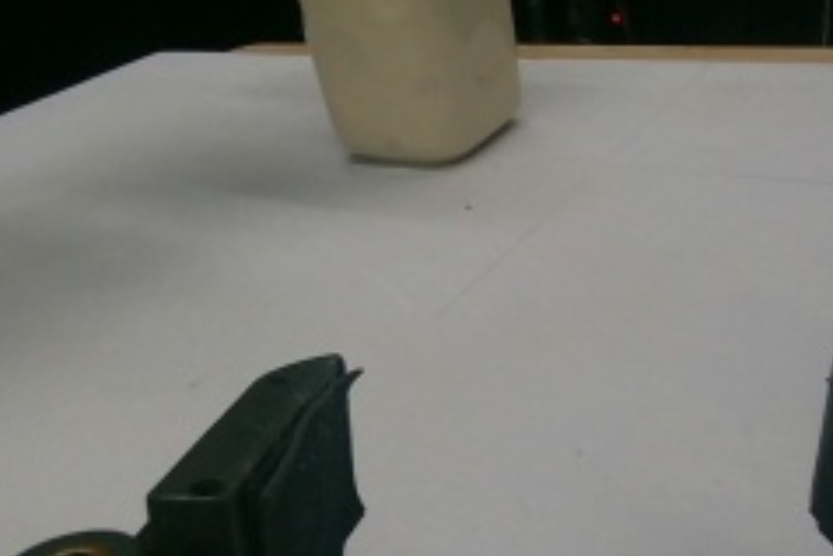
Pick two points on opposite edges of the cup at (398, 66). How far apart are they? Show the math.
Real size ≈ 9.5 cm
Edges: (316, 66), (516, 66)
Size in the image = 516 − 316 = 200 px
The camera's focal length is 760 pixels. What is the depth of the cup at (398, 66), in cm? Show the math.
Depth = focal length × real size / size in the image = 760 × 9.5 / 200 = 36.1 cm
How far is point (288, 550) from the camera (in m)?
0.081
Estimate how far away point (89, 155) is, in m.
0.460
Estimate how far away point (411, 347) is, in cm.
24.7
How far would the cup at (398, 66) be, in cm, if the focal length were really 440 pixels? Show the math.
Depth = focal length × real size / size in the image = 440 × 9.5 / 200 = 20.9 cm
